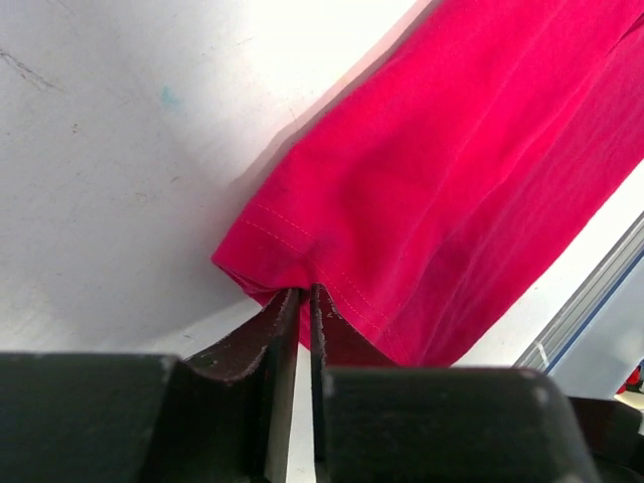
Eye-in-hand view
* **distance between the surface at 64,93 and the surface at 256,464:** 9.2 cm
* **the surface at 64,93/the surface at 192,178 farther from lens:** The surface at 192,178
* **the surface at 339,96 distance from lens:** 13.4 cm
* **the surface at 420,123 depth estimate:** 15.1 cm
